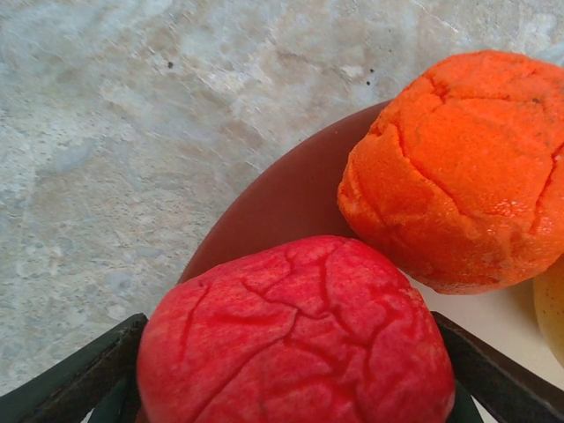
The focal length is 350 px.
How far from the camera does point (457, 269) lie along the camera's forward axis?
0.243ft

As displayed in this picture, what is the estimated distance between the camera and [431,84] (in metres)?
0.077

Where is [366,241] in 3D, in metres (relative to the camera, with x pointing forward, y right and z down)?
(0.089, 0.022, 0.007)

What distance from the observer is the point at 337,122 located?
120 millimetres

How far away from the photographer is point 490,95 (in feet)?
0.228

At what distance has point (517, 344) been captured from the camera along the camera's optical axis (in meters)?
0.112

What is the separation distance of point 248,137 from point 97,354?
0.084 metres

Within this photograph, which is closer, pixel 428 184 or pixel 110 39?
pixel 428 184

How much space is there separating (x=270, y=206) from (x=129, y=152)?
0.181 feet

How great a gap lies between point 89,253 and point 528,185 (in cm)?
12.3

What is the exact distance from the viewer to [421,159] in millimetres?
70

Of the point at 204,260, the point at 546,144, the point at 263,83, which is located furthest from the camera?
the point at 263,83

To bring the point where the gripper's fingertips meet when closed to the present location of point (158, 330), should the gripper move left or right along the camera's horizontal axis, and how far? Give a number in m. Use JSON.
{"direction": "left", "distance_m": 0.024}

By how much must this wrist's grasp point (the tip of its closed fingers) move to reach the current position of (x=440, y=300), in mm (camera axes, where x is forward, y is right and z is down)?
(16, 50, -4)

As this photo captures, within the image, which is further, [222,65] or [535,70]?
[222,65]

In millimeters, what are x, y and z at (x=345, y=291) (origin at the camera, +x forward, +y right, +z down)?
(62, 11, 14)

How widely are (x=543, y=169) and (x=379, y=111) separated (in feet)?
0.212

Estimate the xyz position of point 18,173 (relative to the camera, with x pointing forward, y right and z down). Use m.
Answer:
(0.119, -0.091, -0.014)

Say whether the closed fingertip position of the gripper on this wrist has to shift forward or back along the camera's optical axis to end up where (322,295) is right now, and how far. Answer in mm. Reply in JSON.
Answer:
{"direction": "back", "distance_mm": 34}

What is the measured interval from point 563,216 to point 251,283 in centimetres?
6.0

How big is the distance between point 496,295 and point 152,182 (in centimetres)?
12.3

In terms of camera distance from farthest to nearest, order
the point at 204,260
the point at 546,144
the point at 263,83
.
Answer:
the point at 263,83 > the point at 204,260 > the point at 546,144

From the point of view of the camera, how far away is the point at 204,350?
0.058 metres

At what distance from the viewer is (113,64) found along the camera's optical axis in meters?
0.130

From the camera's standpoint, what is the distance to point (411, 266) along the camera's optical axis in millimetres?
83

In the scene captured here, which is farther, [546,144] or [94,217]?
[94,217]

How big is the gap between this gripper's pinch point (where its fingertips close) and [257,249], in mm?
26
